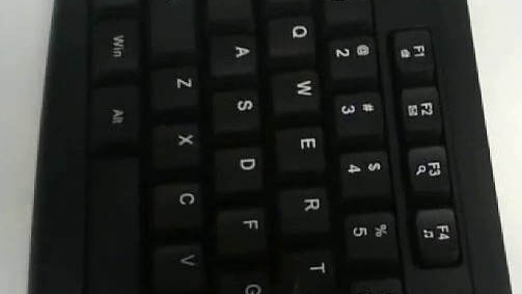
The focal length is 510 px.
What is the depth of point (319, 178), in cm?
15.2
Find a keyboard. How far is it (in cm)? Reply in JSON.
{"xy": [247, 127], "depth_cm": 15.5}
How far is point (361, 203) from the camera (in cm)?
14.9
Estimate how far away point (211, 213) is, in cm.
15.2
